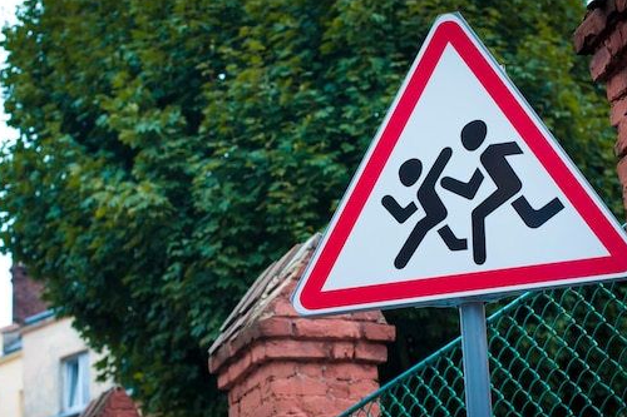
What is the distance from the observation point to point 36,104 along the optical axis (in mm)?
14028

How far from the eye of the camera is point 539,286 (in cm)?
229

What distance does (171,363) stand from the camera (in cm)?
1238

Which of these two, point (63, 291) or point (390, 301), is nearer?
point (390, 301)

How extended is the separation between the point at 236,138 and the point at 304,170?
0.98 m

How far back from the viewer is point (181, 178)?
39.5 feet

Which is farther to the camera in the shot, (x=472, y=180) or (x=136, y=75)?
(x=136, y=75)

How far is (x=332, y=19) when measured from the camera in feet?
39.2

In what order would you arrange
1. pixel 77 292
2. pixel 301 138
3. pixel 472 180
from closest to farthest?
pixel 472 180
pixel 301 138
pixel 77 292

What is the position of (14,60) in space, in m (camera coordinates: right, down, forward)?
(-3.92, -1.94, 14.57)

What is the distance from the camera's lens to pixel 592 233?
231 centimetres

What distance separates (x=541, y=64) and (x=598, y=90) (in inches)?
116

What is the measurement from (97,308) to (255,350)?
28.9ft

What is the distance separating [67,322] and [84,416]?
22.0 m

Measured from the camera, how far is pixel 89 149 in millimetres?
13570

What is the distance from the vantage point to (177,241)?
1174 cm

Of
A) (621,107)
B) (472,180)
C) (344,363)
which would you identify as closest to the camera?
(472,180)

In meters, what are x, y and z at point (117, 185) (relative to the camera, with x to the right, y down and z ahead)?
(-2.08, -0.24, 11.79)

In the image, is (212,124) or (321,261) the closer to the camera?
(321,261)

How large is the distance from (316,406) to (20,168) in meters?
9.29

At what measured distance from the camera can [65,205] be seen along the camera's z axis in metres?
12.7

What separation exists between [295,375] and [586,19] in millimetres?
2048

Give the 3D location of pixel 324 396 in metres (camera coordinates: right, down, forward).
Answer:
(0.05, 0.82, 4.85)
